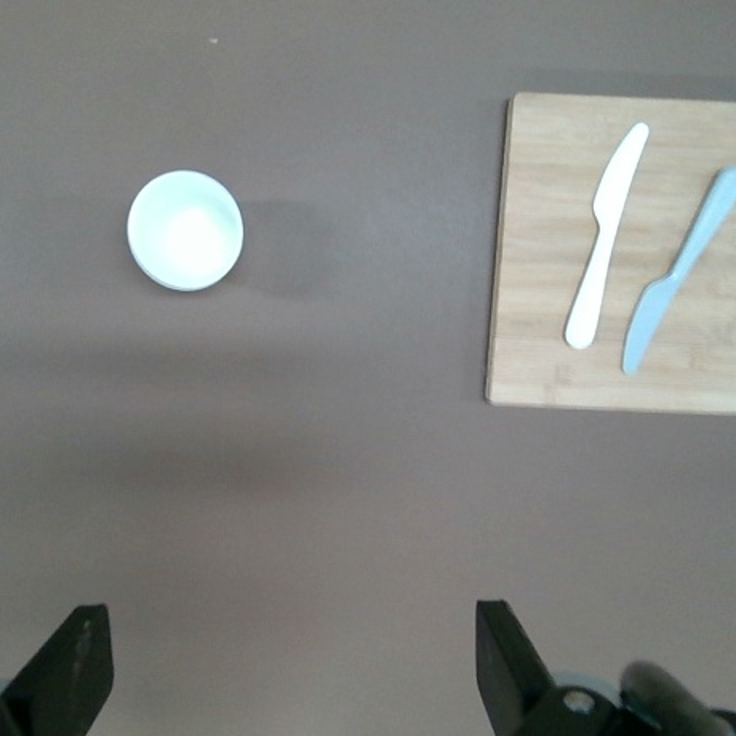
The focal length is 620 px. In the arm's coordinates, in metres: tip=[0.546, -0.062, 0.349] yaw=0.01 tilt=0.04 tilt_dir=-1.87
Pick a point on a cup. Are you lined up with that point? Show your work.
Cup: at (186, 229)
Where the gripper would land: (321, 394)
Gap right in the image ~ -0.092 m
Gap up in the image ~ 0.128 m
Image right, in the arm's axes = (cos(yaw), sin(yaw)) = (cos(0.01), sin(0.01)) = (1.000, 0.010)
Image up, in the arm's axes = (-sin(yaw), cos(yaw)) = (-0.010, 1.000)
Move = gap right * image right + gap up * image up = -0.092 * (1.000, 0.010) + 0.128 * (-0.010, 1.000) = (-0.093, 0.127) m
New position = tip + move = (0.546, -0.062) + (-0.093, 0.127) = (0.453, 0.065) m
Length of the move = sqrt((-0.093)**2 + 0.127**2) = 0.157 m
Lined up (within 0.02 m)? 0.157 >= 0.02, so no
